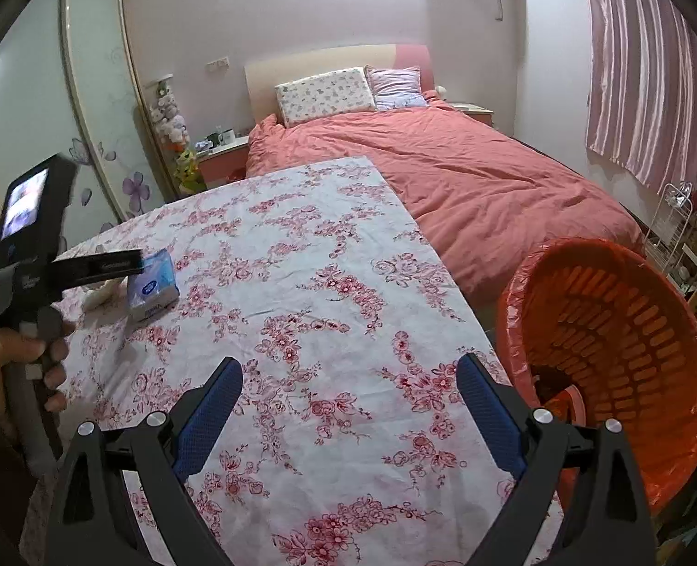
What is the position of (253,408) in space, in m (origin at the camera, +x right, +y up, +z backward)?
(-0.057, -0.074, -0.151)

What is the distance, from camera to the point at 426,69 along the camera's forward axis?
71.40 inches

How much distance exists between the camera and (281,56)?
1.625 m

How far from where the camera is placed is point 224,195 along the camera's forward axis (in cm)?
37.5

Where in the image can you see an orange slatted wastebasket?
(628, 332)

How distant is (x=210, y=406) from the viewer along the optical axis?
0.082 metres

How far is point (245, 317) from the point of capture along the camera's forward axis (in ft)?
0.666

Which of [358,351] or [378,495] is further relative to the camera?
[358,351]

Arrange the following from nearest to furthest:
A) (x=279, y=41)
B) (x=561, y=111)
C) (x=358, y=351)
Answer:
1. (x=358, y=351)
2. (x=279, y=41)
3. (x=561, y=111)

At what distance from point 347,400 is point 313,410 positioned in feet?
0.067

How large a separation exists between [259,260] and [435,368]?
0.176 m

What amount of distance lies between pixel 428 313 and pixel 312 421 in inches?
4.04

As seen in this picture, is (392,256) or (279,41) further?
(279,41)

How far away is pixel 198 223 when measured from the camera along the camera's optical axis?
0.324 meters

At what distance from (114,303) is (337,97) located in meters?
2.015

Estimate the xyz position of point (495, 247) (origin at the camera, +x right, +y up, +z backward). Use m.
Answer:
(0.346, 0.084, -0.604)

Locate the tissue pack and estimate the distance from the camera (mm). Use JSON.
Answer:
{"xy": [153, 285], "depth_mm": 212}

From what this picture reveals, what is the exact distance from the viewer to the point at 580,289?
0.850 feet

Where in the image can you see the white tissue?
(100, 295)

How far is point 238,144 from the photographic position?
1.738m
